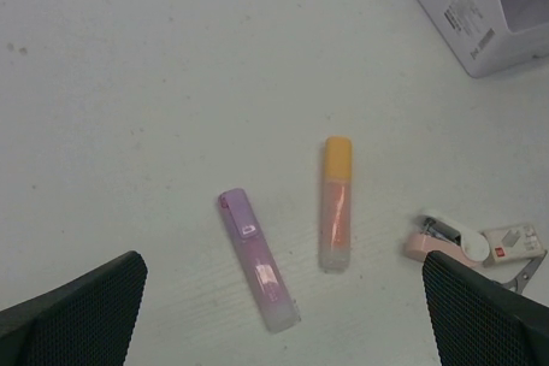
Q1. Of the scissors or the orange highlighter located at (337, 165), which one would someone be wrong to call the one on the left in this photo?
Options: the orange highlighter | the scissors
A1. the scissors

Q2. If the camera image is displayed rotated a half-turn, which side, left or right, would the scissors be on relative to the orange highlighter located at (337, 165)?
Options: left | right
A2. left

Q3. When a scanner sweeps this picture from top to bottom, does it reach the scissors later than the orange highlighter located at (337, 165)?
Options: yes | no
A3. yes

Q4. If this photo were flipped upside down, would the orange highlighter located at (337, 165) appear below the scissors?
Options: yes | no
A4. yes

